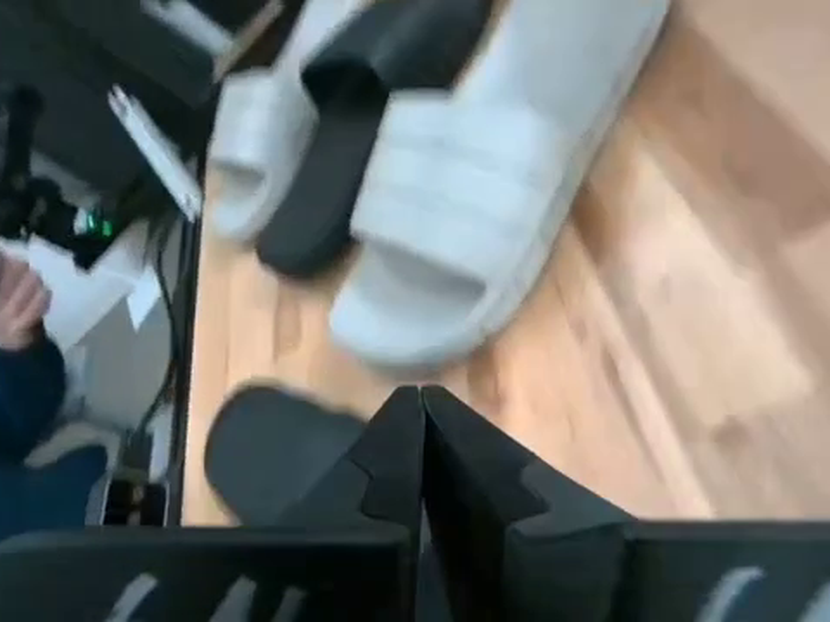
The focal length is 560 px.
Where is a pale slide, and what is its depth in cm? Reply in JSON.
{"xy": [486, 149], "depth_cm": 23.2}
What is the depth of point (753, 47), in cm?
22.8
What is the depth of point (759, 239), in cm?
19.8
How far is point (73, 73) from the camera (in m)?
0.56
